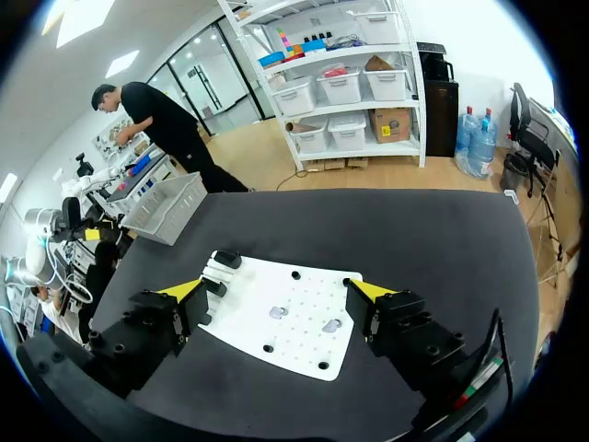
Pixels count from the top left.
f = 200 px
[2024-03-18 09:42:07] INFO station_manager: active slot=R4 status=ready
Which object lies further away from the lens, the surface at [254, 342] or the board located at [278, 291]? Use a full sentence. -> Of the pair the surface at [254, 342] and the board located at [278, 291], the one farther out is the board located at [278, 291].
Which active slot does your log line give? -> The active slot is R4.
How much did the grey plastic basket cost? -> I can't tell from the photo.
Tell me the distance from the viewpoint to the surface at [135, 158]. Use a full sentence. -> Relative to the camera, the surface at [135, 158] sits at a depth of 3.274 m.
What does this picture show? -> It shows a fisheye view of a lab or workshop, with two grippers over a white perforated board on a dark table.
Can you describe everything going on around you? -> Two dark grippers with yellow parts reach over a dark tabletop, where a white board with small holes and black round pieces lies between them. A grey plastic basket sits at the table's far left edge, and a person in black stands at a cluttered workbench behind it. Further back are white shelves full of bins, large blue water bottles and a black office chair.
Check whether the distance from the camera to the surface at [351, 232] is below 0.7 m. Reply YES or NO. -> YES.
